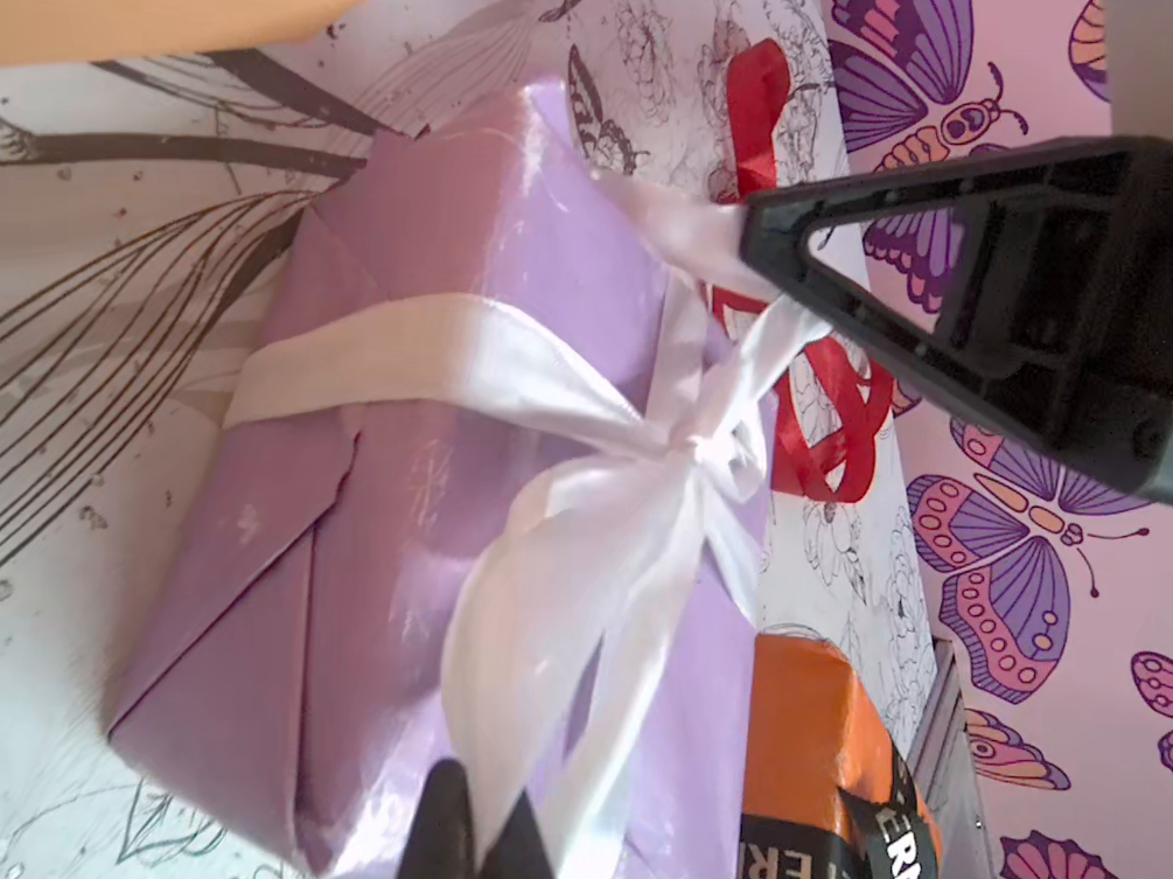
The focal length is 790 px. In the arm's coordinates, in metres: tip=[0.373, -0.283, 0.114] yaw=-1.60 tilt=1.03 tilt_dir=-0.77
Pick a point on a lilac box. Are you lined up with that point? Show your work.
Lilac box: at (278, 693)
Going straight down, the gripper lands at: (313, 759)
Offset right in the image ≈ 0.002 m
Offset up in the image ≈ 0.007 m
Image right, in the arm's axes = (cos(yaw), sin(yaw)) = (cos(-1.60), sin(-1.60)) = (-0.029, -1.000)
Image up, in the arm's axes = (-sin(yaw), cos(yaw)) = (1.000, -0.029)
Move = offset right × image right + offset up × image up = 0.002 × (-0.029, -1.000) + 0.007 × (1.000, -0.029) = (0.007, -0.002) m
Goal = tip + move = (0.373, -0.283) + (0.007, -0.002) = (0.380, -0.285) m
Distance to move = √(0.007² + (-0.002)²) = 0.007 m
Lined up (within 0.02 m)? 0.007 < 0.02, so yes
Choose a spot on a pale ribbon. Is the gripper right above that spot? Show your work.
Pale ribbon: at (519, 378)
Going straight down, the gripper lands at: (313, 759)
Offset right in the image ≈ 0.032 m
Offset up in the image ≈ 0.057 m
Image right, in the arm's axes = (cos(yaw), sin(yaw)) = (cos(-1.60), sin(-1.60)) = (-0.029, -1.000)
Image up, in the arm's axes = (-sin(yaw), cos(yaw)) = (1.000, -0.029)
Move = offset right × image right + offset up × image up = 0.032 × (-0.029, -1.000) + 0.057 × (1.000, -0.029) = (0.056, -0.034) m
Goal = tip + move = (0.373, -0.283) + (0.056, -0.034) = (0.429, -0.317) m
Distance to move = √(0.056² + (-0.034)²) = 0.066 m
Lined up (within 0.02 m)? 0.066 ≥ 0.02, so no
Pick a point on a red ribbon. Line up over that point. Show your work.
Red ribbon: at (761, 86)
Going straight down, the gripper lands at: (313, 759)
Offset right in the image ≈ 0.313 m
Offset up in the image ≈ 0.254 m
Image right, in the arm's axes = (cos(yaw), sin(yaw)) = (cos(-1.60), sin(-1.60)) = (-0.029, -1.000)
Image up, in the arm's axes = (-sin(yaw), cos(yaw)) = (1.000, -0.029)
Move = offset right × image right + offset up × image up = 0.313 × (-0.029, -1.000) + 0.254 × (1.000, -0.029) = (0.245, -0.320) m
Goal = tip + move = (0.373, -0.283) + (0.245, -0.320) = (0.618, -0.603) m
Distance to move = √(0.245² + (-0.320)²) = 0.403 m
Lined up to begin with (within 0.02 m)? 0.403 ≥ 0.02, so no
